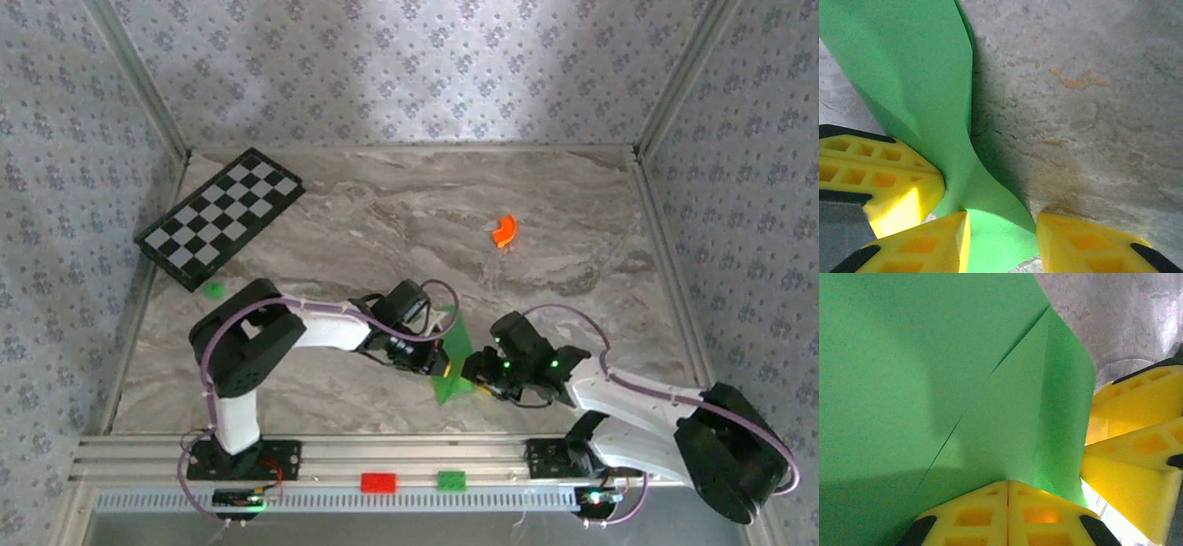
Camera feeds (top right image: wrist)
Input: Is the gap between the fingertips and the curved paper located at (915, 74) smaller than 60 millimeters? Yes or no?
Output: no
